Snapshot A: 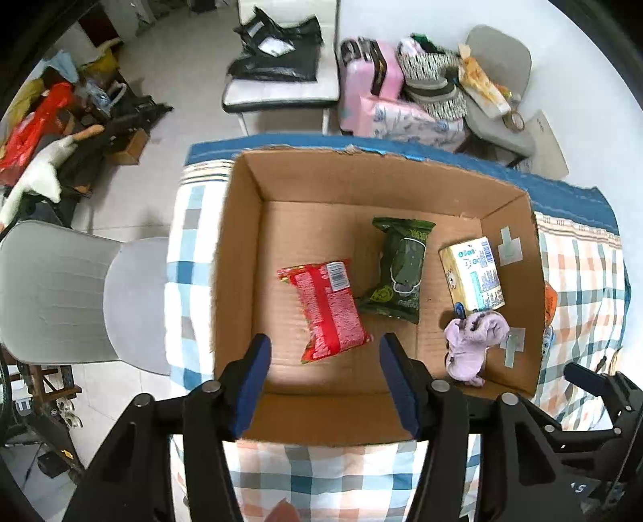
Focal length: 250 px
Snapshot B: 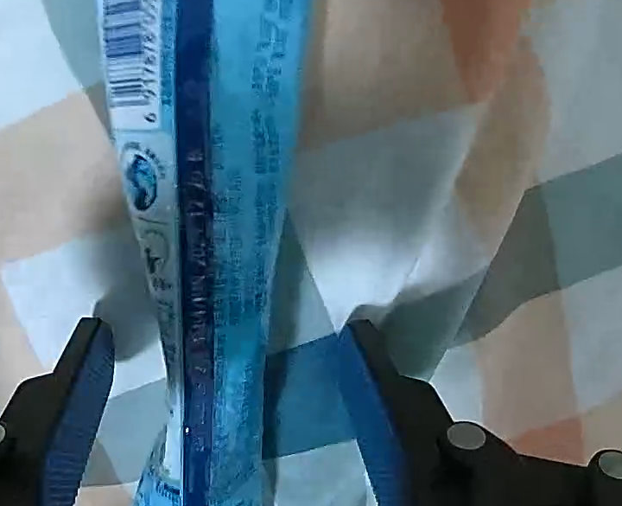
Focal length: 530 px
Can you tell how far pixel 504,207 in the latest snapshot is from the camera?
Roughly 11.5 centimeters
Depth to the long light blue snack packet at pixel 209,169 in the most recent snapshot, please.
Roughly 11.0 centimeters
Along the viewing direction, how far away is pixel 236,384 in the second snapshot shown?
Roughly 12.9 centimeters
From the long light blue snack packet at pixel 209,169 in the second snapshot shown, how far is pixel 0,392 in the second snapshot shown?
Roughly 9.3 centimeters
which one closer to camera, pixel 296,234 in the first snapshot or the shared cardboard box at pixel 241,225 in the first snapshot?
The shared cardboard box at pixel 241,225 in the first snapshot
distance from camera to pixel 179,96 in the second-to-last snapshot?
Roughly 115.1 centimeters
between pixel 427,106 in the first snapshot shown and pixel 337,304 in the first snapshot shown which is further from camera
Pixel 427,106 in the first snapshot shown
